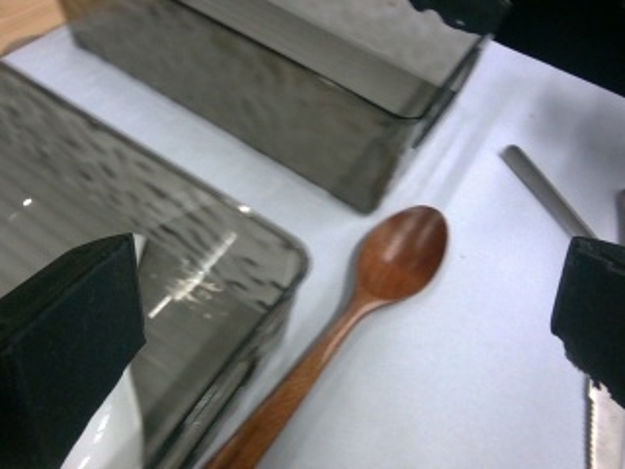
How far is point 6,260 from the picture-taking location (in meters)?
0.21

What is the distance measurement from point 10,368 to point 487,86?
14.53 inches

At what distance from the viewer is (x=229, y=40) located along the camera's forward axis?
216mm

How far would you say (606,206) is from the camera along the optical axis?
0.29m

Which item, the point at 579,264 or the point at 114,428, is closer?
the point at 579,264

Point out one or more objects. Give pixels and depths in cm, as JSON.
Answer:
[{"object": "wooden spoon", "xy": [352, 315], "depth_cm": 21.1}]

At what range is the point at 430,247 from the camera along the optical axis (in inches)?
9.22

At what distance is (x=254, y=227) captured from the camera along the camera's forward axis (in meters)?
0.16

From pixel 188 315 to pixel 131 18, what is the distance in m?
0.18

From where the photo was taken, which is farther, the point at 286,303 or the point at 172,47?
the point at 172,47

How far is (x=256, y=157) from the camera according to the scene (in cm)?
27.1

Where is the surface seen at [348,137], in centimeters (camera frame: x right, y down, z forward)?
(1.9, -5.0, 22.1)

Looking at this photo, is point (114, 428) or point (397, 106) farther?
point (397, 106)

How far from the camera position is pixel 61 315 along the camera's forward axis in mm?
64

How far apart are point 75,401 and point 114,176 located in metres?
0.16

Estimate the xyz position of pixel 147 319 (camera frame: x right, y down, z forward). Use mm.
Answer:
(-81, 42, 206)

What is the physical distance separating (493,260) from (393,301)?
0.246 ft

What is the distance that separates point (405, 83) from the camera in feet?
1.08
